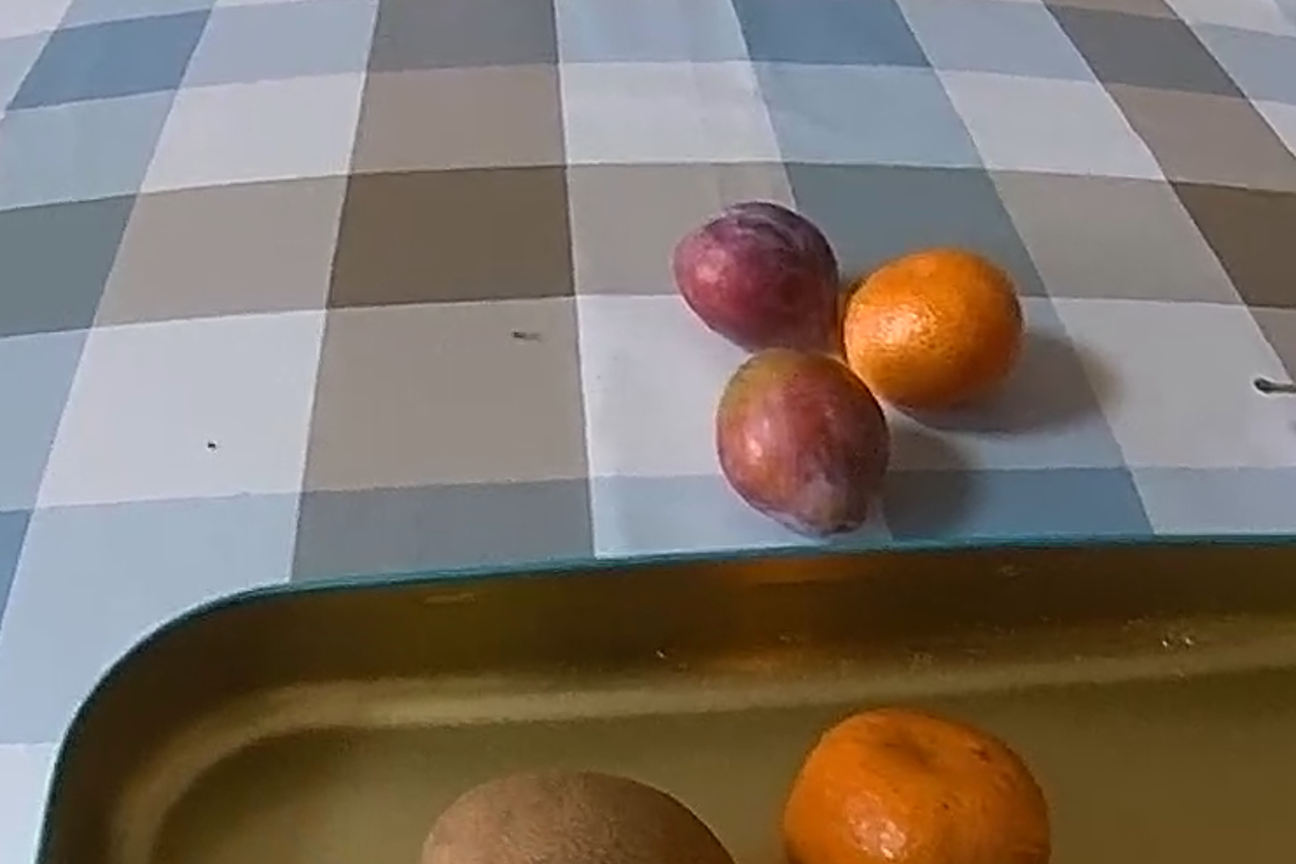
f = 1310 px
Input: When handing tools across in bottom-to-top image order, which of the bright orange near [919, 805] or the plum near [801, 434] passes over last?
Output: The plum
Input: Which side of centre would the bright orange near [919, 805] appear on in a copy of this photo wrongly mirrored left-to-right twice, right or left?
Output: Right
